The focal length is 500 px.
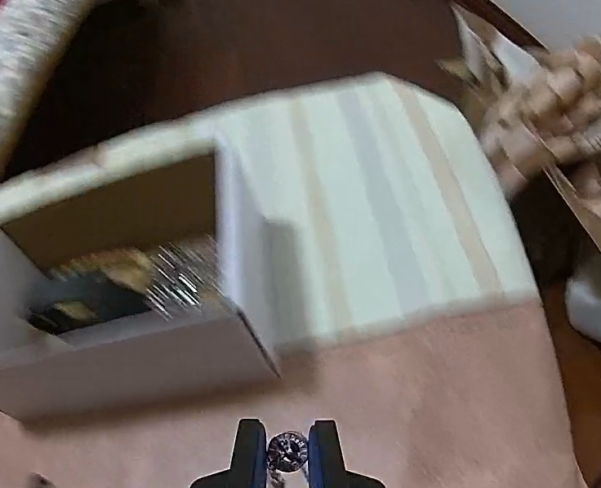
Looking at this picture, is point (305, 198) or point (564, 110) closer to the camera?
point (305, 198)

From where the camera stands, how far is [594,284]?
608mm

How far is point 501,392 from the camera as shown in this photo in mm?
222

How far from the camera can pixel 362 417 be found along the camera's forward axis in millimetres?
230

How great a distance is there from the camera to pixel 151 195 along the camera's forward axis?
30.3 cm

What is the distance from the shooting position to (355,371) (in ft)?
0.81

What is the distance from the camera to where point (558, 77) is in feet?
1.90

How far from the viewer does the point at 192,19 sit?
176.7 cm

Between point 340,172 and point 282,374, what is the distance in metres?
0.15

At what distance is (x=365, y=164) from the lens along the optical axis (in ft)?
1.11

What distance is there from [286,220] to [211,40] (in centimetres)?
145.9

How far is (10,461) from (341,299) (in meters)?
0.23

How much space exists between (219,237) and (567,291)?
0.56 meters

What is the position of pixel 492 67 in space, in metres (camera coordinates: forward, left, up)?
(0.773, -0.322, 0.306)

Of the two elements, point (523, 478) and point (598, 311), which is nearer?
point (523, 478)

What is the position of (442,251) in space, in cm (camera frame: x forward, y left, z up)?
(28.2, -8.1, -0.3)

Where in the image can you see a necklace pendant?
(287,451)

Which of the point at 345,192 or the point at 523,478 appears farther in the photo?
the point at 345,192
